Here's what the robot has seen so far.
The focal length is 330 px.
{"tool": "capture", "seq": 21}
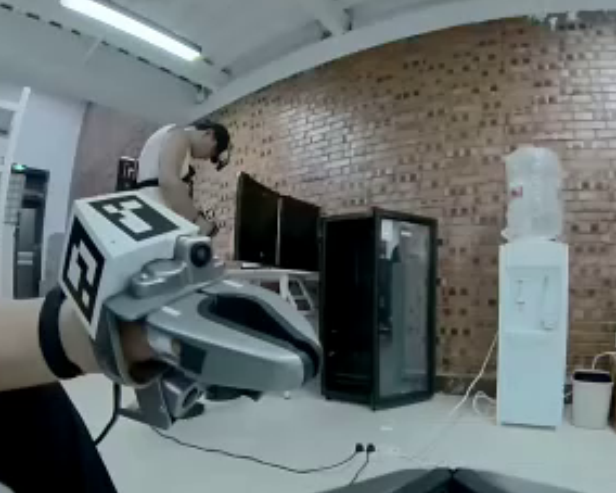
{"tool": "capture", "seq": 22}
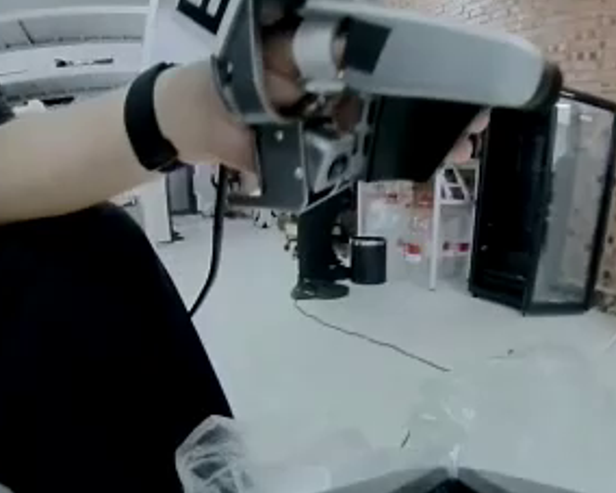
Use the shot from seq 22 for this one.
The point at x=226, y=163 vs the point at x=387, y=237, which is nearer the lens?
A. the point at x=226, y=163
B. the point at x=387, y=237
A
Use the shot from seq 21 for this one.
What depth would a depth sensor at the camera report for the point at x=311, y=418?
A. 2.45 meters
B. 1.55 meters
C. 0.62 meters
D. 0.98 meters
B
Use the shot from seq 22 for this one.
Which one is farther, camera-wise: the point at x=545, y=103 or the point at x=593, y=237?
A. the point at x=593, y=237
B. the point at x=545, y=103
A
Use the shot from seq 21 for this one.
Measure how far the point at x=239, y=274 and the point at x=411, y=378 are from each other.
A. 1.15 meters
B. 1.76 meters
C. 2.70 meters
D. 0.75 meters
A
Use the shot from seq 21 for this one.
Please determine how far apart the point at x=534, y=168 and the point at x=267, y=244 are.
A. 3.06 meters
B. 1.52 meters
B
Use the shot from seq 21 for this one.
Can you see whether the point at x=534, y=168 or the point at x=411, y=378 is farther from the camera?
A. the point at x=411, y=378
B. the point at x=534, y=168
A
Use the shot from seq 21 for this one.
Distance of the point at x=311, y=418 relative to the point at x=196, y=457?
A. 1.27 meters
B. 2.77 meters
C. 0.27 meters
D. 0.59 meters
D
